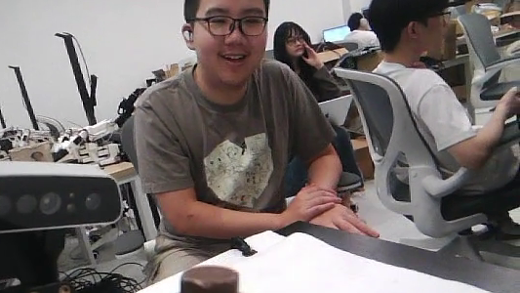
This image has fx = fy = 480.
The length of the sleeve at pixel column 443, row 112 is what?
Around 0.190 m long.

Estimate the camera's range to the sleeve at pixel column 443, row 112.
I'd say 1.537 m.

